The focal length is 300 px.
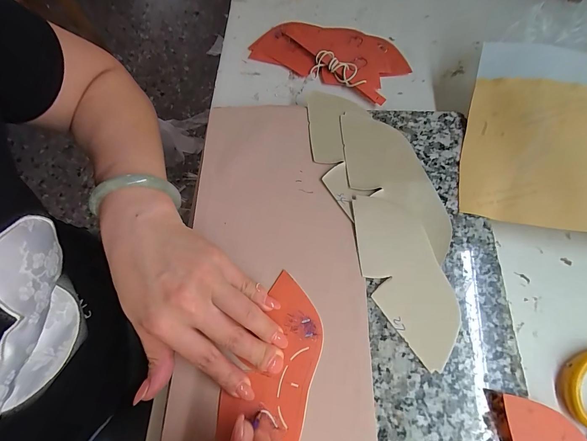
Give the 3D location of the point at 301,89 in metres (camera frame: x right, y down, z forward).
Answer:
(0.010, -0.162, 0.370)

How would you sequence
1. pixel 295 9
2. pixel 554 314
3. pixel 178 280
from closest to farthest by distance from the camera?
pixel 178 280 < pixel 554 314 < pixel 295 9

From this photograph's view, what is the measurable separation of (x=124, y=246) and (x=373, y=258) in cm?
20.0

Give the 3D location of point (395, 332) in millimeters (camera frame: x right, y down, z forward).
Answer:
(84, 92, 246)

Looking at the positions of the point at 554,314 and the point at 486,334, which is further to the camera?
the point at 554,314

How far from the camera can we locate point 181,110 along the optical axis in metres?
1.210

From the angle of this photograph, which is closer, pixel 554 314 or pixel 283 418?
pixel 283 418

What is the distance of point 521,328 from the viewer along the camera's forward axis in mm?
271

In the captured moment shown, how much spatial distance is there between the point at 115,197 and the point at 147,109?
5.00 inches

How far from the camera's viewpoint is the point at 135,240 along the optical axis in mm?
211

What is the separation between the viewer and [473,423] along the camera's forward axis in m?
0.223

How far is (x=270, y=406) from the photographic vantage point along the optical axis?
0.225 metres

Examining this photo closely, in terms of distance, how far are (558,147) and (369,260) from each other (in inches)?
8.41

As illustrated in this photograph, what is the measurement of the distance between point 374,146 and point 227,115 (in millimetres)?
161

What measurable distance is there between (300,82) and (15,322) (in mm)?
355

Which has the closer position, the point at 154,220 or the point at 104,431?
the point at 154,220

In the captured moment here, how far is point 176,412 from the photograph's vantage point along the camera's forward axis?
0.224 m

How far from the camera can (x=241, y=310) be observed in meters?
0.205

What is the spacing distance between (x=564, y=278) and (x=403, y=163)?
190 mm

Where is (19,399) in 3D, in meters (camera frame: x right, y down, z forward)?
(-0.219, 0.143, 0.238)

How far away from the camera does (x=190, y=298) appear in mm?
200

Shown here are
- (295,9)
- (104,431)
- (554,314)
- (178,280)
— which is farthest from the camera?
(295,9)

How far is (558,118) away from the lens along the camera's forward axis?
287 mm
